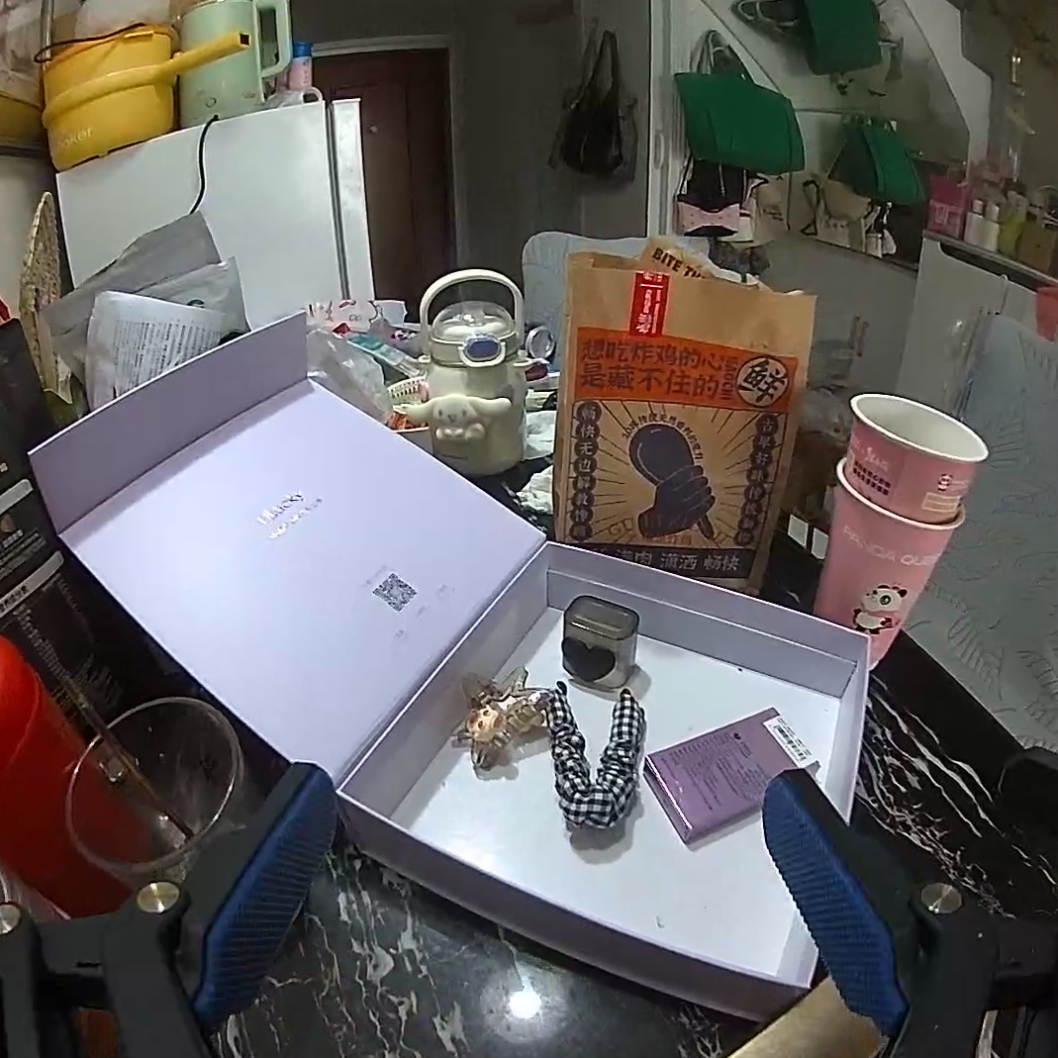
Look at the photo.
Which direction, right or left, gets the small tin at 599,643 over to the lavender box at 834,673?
Right.
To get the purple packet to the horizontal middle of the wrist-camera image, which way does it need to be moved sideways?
Left.
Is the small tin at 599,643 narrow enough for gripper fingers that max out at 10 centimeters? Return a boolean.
True
